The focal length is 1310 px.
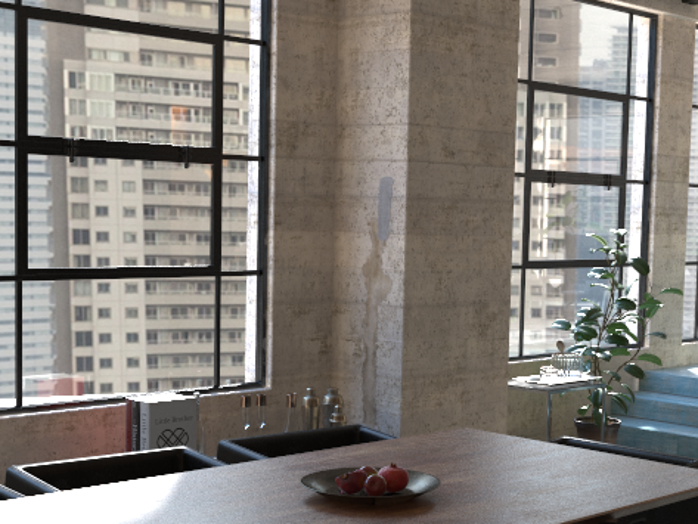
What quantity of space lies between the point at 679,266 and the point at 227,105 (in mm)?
4462

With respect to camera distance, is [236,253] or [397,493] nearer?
[397,493]

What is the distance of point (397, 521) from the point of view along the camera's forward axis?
373 centimetres

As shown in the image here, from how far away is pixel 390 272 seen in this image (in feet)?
23.9

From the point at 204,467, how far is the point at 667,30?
631cm

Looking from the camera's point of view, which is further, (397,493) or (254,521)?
(397,493)

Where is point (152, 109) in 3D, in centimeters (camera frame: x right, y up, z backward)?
(-98, 76, -683)

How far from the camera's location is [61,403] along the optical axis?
6.51 meters

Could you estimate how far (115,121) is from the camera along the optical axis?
668 centimetres

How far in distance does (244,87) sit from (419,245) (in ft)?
4.17

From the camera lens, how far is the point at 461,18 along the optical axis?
292 inches

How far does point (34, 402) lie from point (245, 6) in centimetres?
237

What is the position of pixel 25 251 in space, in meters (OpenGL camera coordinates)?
(-1.51, 0.04, -6.38)

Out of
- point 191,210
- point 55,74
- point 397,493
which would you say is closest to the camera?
point 397,493

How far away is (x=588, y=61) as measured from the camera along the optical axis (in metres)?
9.28

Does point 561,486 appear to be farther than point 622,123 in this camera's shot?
No

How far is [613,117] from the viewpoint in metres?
9.51

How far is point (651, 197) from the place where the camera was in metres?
9.85

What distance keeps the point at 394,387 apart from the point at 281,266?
0.92 meters

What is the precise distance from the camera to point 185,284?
23.0 ft

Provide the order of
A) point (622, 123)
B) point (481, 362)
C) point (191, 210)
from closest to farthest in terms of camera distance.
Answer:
point (191, 210)
point (481, 362)
point (622, 123)

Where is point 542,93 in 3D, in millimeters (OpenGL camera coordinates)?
(1324, 1153, -8938)

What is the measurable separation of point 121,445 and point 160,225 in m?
1.14
